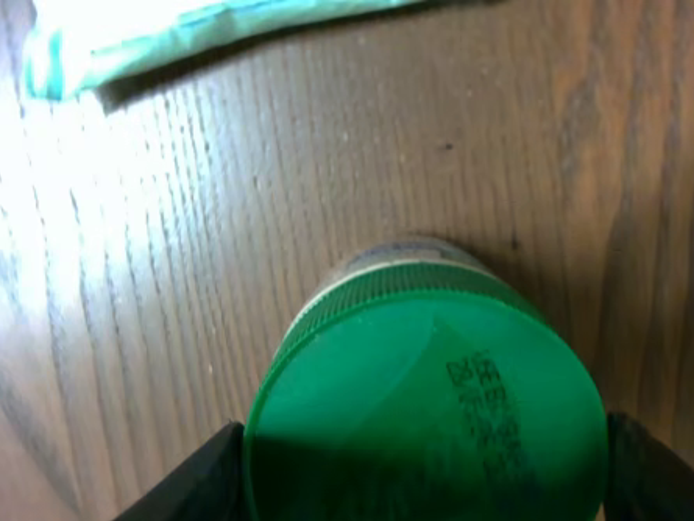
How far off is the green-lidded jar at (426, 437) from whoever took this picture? approximately 8.2 centimetres
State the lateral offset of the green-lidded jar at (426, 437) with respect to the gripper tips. 0.2 centimetres to the right
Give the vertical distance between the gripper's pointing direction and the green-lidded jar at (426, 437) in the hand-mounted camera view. 1.4 centimetres up
